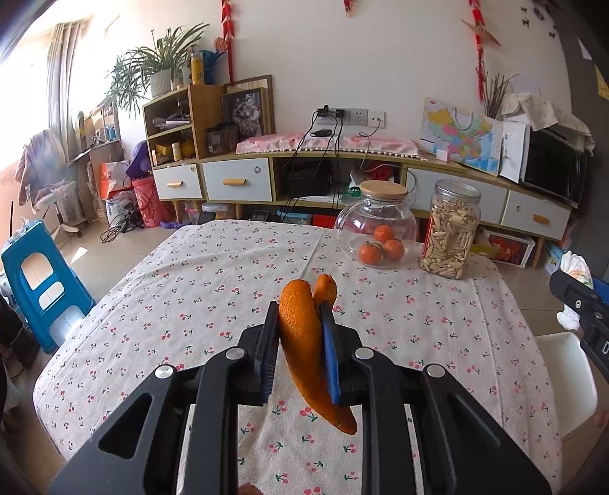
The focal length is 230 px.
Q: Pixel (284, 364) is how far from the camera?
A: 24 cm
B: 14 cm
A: A
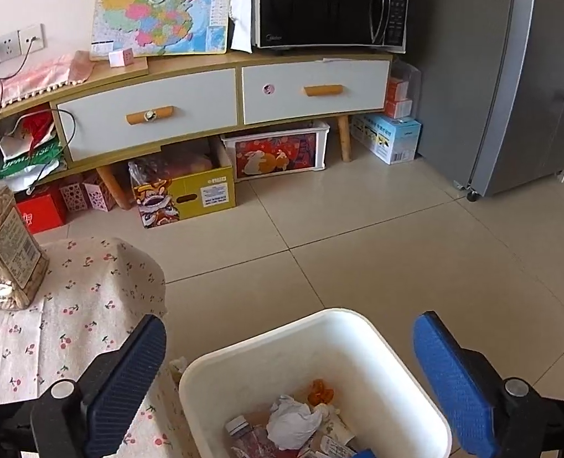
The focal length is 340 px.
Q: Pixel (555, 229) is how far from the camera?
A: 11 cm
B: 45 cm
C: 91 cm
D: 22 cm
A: C
